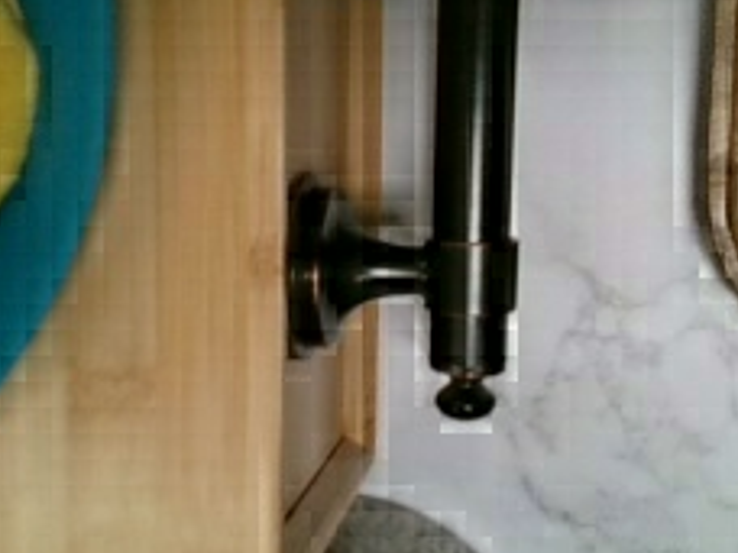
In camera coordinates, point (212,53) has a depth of 222 millimeters.
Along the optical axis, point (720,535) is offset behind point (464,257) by 90 millimeters.
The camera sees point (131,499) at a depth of 243 millimeters.
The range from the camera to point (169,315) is 233 millimeters.
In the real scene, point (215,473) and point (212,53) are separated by 97 millimeters, point to point.
